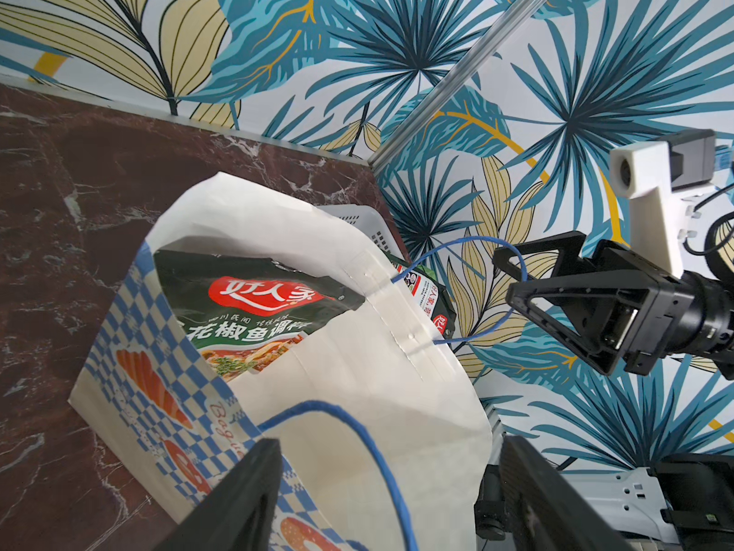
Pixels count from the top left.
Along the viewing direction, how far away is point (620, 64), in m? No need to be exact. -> Close to 0.55 metres.
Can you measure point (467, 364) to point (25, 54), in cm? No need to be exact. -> Best guess: 97 centimetres.
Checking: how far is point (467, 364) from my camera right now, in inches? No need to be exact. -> Depth: 33 inches.
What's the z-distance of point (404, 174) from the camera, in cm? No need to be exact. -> Roughly 91 centimetres from the viewpoint.
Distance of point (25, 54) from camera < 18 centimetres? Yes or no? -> no
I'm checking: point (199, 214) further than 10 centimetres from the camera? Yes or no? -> yes
